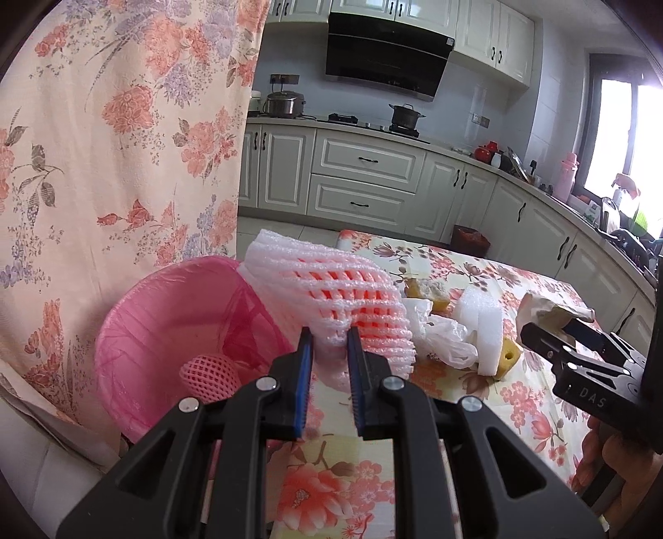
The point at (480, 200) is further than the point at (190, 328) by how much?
about 123.5 cm
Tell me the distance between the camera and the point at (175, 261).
about 39.5 cm
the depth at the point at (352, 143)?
about 149.9 cm
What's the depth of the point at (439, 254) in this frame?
about 55.6 cm
